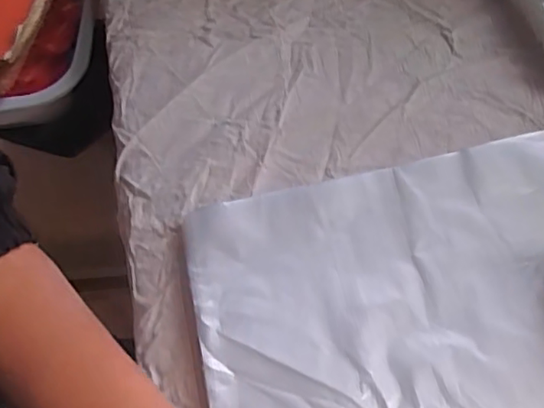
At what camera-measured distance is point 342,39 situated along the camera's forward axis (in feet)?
1.727

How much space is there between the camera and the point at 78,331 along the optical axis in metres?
0.317

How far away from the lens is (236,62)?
20.14 inches

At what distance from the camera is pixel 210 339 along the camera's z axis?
36.9 centimetres

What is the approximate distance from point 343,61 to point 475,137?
0.442 ft

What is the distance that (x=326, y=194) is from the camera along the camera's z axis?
428mm

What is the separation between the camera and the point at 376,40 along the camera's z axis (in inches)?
20.49

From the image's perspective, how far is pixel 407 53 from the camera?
1.688ft

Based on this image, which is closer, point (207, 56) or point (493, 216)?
point (493, 216)

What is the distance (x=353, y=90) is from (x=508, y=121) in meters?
0.132

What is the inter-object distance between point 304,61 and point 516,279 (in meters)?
0.257

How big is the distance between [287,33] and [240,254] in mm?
236

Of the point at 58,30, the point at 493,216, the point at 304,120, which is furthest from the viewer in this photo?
the point at 58,30

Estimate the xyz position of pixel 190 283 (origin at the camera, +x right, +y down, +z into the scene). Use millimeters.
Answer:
(-54, 51, 391)

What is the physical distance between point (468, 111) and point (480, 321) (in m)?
0.188

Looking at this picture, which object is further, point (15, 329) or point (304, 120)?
point (304, 120)

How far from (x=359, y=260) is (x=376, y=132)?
119mm

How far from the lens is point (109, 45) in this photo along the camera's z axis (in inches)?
21.74

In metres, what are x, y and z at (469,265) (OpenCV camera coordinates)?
(0.136, 0.041, 0.392)

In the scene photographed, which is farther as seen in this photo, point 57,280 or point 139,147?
point 139,147

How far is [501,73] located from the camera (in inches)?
19.47

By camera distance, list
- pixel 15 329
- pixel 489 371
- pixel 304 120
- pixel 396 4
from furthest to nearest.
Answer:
1. pixel 396 4
2. pixel 304 120
3. pixel 489 371
4. pixel 15 329

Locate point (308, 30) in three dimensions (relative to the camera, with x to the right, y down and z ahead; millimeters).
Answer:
(36, -166, 533)
